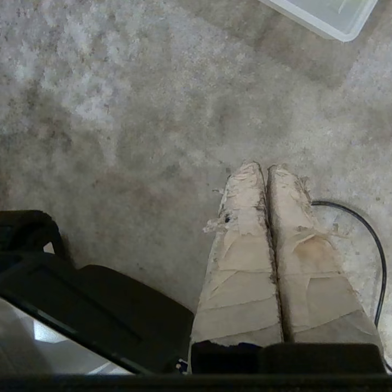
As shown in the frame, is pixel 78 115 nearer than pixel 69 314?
No

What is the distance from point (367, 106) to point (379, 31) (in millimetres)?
91

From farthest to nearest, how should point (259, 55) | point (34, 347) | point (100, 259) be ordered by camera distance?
point (100, 259) → point (259, 55) → point (34, 347)

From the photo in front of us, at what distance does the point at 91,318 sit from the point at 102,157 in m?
0.252

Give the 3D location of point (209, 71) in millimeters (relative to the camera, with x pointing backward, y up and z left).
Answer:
(-460, 164, -19)

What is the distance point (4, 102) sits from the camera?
1.702 feet

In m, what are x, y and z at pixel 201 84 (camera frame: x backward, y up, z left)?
(-0.467, 0.147, -0.008)

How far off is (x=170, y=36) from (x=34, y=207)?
32.5cm

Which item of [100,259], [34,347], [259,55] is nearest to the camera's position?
[34,347]

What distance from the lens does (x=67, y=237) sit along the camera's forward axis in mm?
562

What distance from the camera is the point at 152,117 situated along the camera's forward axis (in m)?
0.489

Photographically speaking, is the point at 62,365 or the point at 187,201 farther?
the point at 187,201

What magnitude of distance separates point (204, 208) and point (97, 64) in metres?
0.243

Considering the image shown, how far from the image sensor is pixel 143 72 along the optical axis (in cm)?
47.5

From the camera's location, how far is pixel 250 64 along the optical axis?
44.9cm

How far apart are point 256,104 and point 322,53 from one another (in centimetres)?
10.5

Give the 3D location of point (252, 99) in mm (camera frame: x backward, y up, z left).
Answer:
(-460, 129, -75)

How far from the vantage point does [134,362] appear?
1.061 feet

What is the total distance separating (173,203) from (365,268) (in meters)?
0.302

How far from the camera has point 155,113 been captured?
487 mm

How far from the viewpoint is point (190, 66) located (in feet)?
1.518

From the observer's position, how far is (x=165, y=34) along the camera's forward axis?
0.457 metres

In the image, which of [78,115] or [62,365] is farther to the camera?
[78,115]
